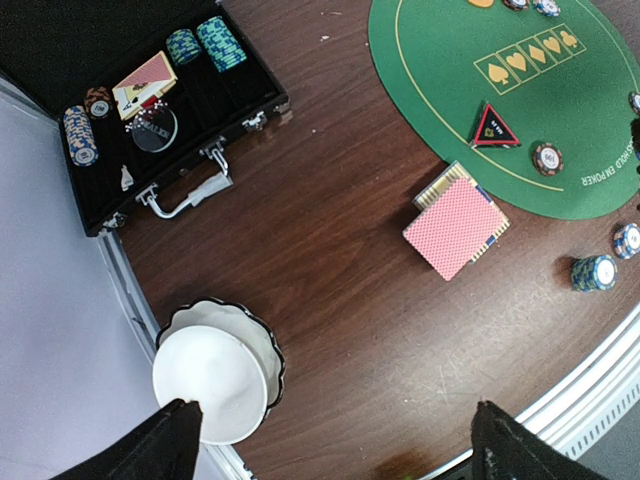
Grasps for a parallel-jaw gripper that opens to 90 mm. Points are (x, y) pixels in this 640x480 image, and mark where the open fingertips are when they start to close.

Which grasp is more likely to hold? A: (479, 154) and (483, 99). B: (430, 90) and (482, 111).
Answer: A

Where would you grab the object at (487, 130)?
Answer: [[476, 101], [512, 156]]

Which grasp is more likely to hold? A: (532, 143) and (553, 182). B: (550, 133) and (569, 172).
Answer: A

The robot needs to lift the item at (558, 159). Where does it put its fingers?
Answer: [[532, 139], [558, 182]]

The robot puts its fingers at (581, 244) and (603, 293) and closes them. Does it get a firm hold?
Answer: Yes

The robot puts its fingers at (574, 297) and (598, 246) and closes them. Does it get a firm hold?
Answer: Yes

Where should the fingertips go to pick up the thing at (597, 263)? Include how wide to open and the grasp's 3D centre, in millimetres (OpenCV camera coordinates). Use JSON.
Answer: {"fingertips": [[588, 247], [589, 300]], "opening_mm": 63, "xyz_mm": [311, 28, 318]}

